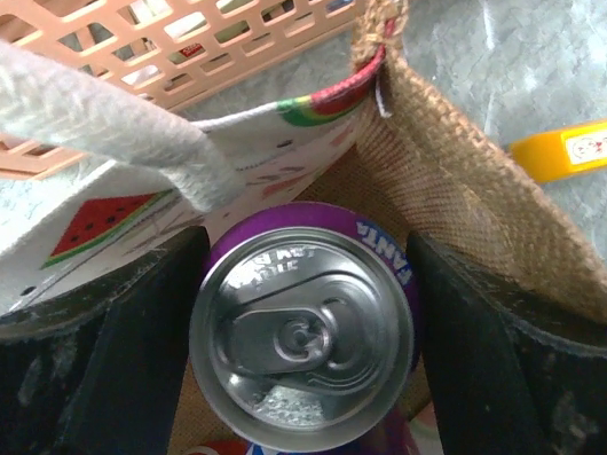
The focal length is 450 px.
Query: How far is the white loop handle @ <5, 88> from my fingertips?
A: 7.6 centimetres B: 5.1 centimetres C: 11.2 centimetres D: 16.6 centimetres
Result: C
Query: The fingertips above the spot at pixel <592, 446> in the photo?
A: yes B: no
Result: A
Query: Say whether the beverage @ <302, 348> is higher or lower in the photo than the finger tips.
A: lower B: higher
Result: A
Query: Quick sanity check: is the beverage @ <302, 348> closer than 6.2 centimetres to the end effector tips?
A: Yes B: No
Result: A
